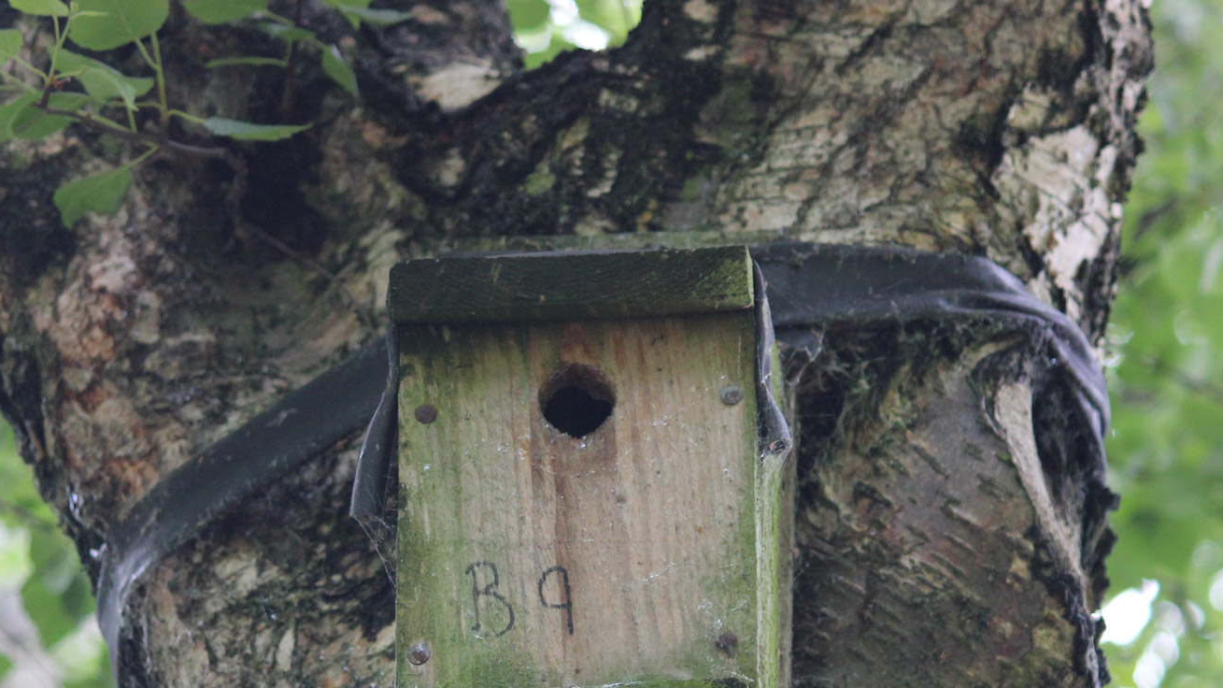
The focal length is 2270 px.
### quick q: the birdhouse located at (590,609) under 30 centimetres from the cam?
no

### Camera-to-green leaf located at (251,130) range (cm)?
90.2

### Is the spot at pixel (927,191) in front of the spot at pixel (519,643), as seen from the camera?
no

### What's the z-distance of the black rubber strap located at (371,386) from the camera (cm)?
89.2

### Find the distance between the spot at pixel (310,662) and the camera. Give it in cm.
87.9

